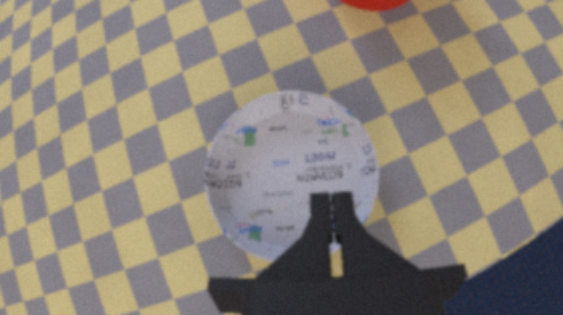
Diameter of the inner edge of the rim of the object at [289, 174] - 10.3 cm
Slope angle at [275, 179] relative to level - 0 degrees
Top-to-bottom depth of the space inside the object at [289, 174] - 1.5 cm
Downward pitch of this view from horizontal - 77 degrees
